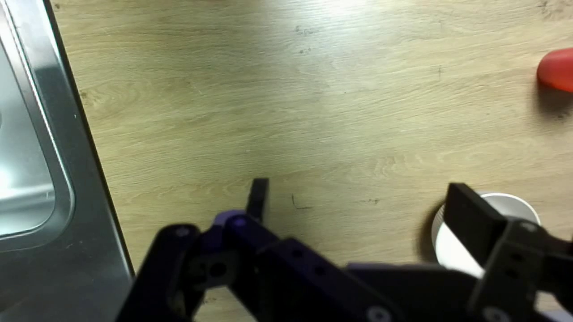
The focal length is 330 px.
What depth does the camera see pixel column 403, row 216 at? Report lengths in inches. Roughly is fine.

20 inches

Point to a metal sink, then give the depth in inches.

column 27, row 148, 19 inches

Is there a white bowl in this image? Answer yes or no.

yes

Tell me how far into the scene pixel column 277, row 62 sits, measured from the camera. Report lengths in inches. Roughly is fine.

18 inches

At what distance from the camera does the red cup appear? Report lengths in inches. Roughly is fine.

16 inches

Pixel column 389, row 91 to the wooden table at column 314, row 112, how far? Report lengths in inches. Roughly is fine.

4 inches

